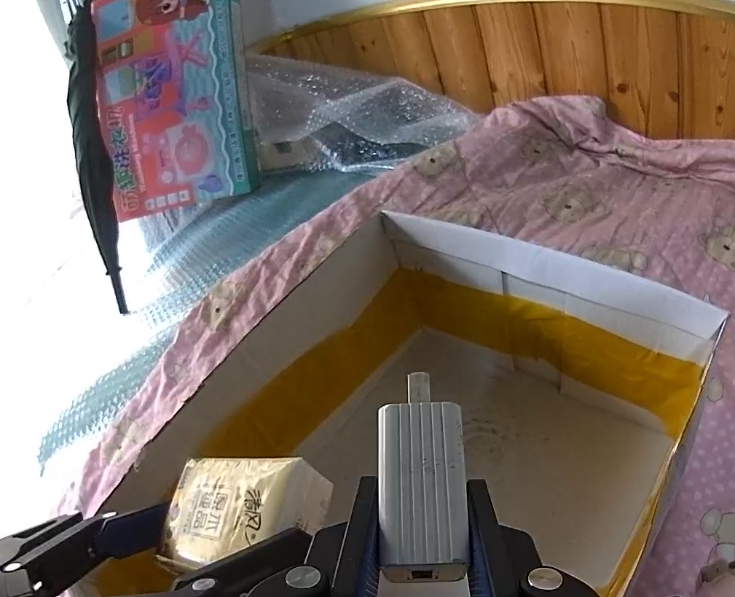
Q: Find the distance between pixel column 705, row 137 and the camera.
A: 39.3 centimeters
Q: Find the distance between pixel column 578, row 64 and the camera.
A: 46.9 centimeters
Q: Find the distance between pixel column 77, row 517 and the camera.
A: 16.4 centimeters
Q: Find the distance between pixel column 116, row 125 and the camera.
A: 71.5 centimeters
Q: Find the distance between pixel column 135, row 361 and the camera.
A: 52.3 centimeters
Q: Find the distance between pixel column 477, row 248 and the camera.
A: 25.8 centimeters
